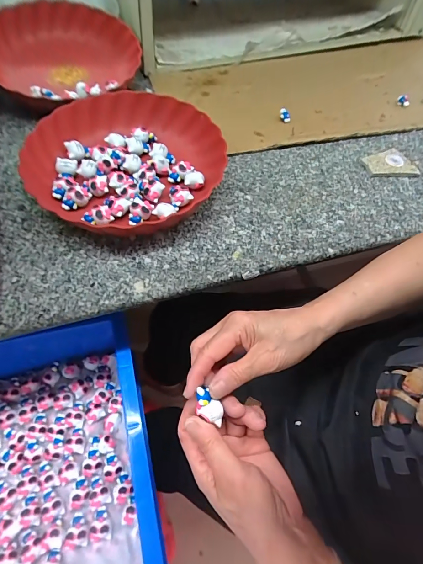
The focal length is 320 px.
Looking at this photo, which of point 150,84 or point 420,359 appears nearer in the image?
point 420,359

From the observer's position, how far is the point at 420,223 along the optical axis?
0.43 m

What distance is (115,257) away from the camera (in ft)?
1.21

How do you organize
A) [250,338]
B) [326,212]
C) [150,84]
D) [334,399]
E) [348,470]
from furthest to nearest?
[150,84]
[326,212]
[334,399]
[348,470]
[250,338]

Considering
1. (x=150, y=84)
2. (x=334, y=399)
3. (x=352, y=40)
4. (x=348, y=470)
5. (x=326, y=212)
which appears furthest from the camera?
(x=352, y=40)

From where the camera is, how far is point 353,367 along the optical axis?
0.38 m

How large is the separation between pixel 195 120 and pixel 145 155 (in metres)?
0.08

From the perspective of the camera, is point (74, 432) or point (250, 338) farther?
point (74, 432)

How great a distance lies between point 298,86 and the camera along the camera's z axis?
691mm

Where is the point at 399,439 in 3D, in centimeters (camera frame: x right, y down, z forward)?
(15.9, 13.3, 27.0)

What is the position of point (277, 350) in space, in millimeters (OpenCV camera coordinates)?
(58, 60, 278)

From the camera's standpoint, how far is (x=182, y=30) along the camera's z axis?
68.5 cm

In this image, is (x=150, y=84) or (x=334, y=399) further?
(x=150, y=84)

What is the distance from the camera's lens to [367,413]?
1.109ft

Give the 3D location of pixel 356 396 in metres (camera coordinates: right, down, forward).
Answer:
(0.163, 0.128, 0.356)

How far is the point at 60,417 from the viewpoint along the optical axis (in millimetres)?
456

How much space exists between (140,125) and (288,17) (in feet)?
1.71

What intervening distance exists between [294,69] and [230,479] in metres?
0.75

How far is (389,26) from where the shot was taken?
661mm

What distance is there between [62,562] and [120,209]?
16.81 inches

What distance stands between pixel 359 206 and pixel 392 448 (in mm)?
301

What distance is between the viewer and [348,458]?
1.109ft

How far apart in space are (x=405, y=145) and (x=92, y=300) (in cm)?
53.3
